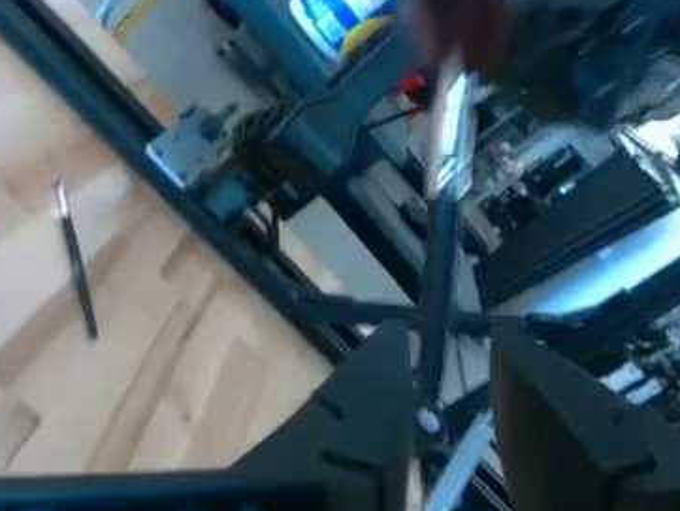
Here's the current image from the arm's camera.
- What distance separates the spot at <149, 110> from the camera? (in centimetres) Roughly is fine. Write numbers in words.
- Sixty-four centimetres.
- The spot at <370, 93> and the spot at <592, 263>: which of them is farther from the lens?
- The spot at <592, 263>.
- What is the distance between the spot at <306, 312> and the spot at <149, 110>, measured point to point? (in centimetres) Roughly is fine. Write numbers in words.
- Twenty-six centimetres.
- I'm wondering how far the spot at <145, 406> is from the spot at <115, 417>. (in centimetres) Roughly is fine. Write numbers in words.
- Three centimetres.
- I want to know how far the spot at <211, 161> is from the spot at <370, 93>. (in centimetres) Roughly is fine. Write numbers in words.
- Twenty centimetres.
